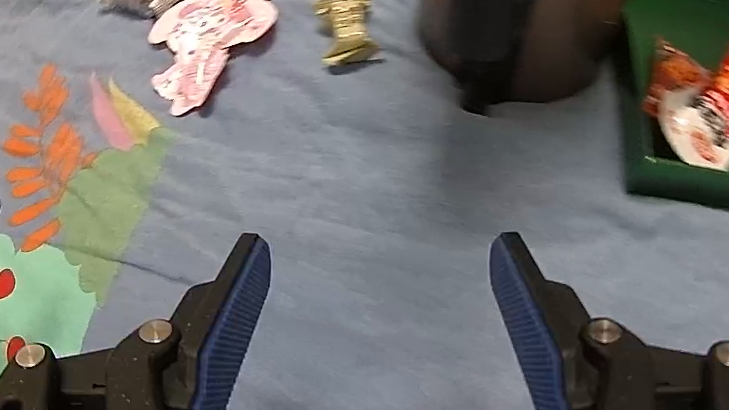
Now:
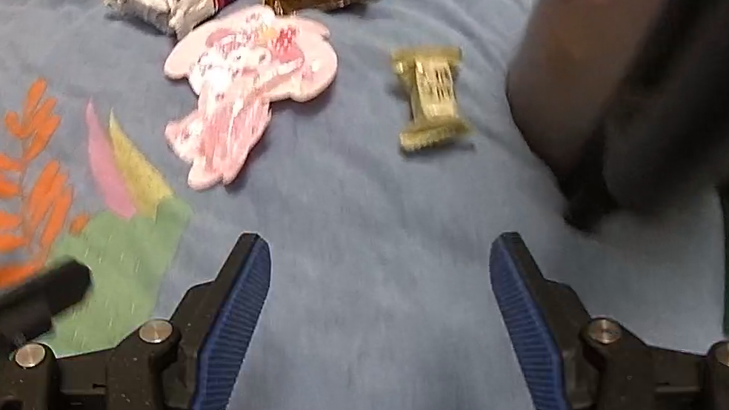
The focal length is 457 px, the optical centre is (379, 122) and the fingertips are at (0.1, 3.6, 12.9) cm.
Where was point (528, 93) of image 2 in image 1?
[424, 18]
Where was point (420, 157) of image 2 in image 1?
[341, 72]
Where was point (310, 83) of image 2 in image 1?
[257, 31]
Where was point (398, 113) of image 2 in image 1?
[324, 45]
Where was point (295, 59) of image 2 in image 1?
[246, 18]
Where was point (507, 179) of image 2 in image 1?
[412, 80]
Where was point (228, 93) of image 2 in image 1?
[197, 49]
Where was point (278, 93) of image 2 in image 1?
[233, 42]
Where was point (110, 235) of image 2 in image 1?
[113, 164]
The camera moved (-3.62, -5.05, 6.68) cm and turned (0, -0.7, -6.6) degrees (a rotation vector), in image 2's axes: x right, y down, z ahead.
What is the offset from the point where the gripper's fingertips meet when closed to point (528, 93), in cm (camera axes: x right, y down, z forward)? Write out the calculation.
In image 1: (424, 18)
Lens distortion: small
Corrected for the turn = (424, 18) rotated by (0, 0.7, 6.6) degrees = (441, 24)
Shift in x = 441 - 528 = -87 px
Pixels from centre = 441 - 379 = 62 px
Depth = (focal length · move right - pixels from centre · move ahead) / shift = (457 · (-3.62) - 62 · 6.68) / (-87) = (-1654.34 - 414.16) / (-87) = -2068.5 / (-87) = 23.8 cm
Right of the camera ≈ 8.0 cm
Down from the camera ≈ -1.6 cm
From the fingertips = (right, down, depth) - fingertips = (8.0, -1.6, 23.8) - (0.1, 3.6, 12.9) = (7.9, -5.2, 10.9) cm
Between the fingers? no
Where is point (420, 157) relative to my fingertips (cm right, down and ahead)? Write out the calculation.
In image 1: (341, 72)
Lens distortion: small
Corrected for the turn = (341, 72) rotated by (0, 0.7, 6.6) degrees = (353, 68)
Shift in y = 68 - 157 = -89 px
Pixels from centre = 68 - 122 = -54 px
Depth = (focal length · move down - pixels from centre · move ahead) / shift = (457 · (-5.05) - (-54) · 6.68) / (-89) = (-2307.85 - (-360.72)) / (-89) = -1947.13 / (-89) = 21.9 cm
Right of the camera = (x - centre x) · depth / focal length = (420 - 379) · 21.9 / 457 = 2.0 cm
Down from the camera = (y - centre y) · depth / focal length = (157 - 122) · 21.9 / 457 = 1.7 cm
From the fingertips = (right, down, depth) - fingertips = (2.0, 1.7, 21.9) - (0.1, 3.6, 12.9) = (1.9, -1.9, 9.0) cm
Between the fingers? no
